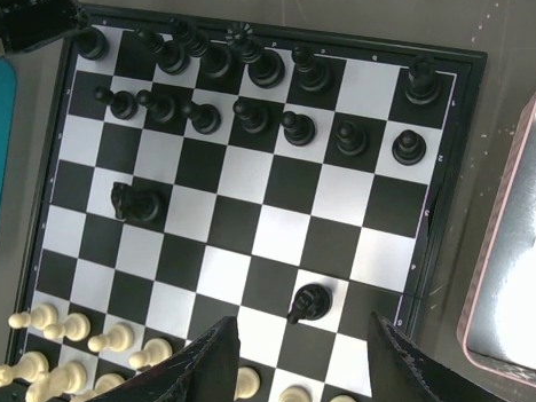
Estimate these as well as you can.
Question: Which way should the camera turn, left or right, for the black pawn at column 410, row 148 to leave the frame before whatever is at the centre of the current view does?
Answer: left

Question: Is a left pan the correct fix for the black pawn at column 410, row 148 being off-centre?
Answer: no

